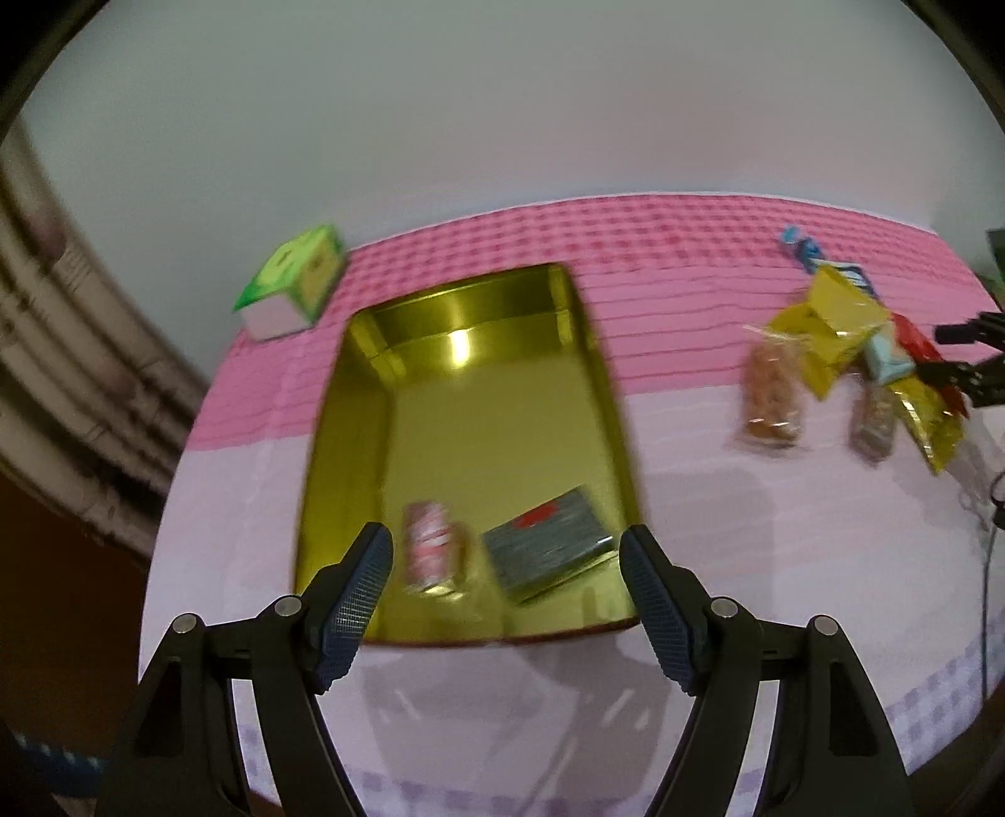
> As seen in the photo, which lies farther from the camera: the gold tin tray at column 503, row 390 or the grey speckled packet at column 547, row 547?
The gold tin tray
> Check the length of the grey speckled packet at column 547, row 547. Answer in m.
0.058 meters
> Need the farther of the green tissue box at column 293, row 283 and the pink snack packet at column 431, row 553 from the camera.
The green tissue box
